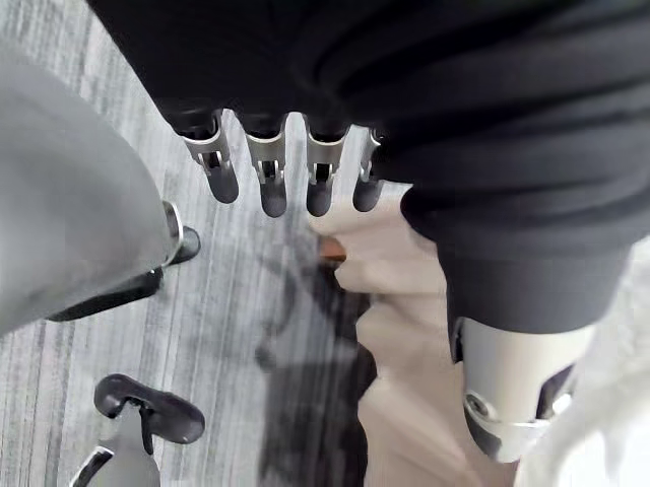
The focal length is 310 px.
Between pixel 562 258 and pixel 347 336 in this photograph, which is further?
pixel 347 336

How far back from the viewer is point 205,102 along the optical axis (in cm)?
8.4

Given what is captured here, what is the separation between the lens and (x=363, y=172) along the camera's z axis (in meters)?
0.142

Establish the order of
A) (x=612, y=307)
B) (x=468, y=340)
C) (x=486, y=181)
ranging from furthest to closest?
(x=612, y=307), (x=468, y=340), (x=486, y=181)

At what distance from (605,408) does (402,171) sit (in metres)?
0.241

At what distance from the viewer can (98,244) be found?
0.172 m

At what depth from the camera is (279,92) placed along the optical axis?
0.238 ft

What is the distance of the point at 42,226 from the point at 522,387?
19.0 cm

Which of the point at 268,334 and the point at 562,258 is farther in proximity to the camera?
the point at 268,334

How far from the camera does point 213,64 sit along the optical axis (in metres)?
0.067

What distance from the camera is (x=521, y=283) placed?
0.061 meters

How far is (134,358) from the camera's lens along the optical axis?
553 millimetres

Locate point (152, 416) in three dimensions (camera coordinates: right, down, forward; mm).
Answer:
(-320, 289, 547)

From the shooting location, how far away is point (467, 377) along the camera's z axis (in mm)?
84

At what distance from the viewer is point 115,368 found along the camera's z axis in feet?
1.784

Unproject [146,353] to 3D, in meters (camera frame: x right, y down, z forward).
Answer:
(-0.338, 0.181, 0.559)

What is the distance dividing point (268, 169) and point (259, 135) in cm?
2.7

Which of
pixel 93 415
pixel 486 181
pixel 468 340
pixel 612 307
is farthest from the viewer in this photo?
pixel 93 415

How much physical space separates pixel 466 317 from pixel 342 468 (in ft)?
2.475

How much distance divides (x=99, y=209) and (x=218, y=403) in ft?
1.779

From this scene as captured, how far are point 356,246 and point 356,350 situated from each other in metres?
0.276

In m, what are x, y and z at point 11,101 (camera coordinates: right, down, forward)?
(-0.144, -0.068, 0.135)
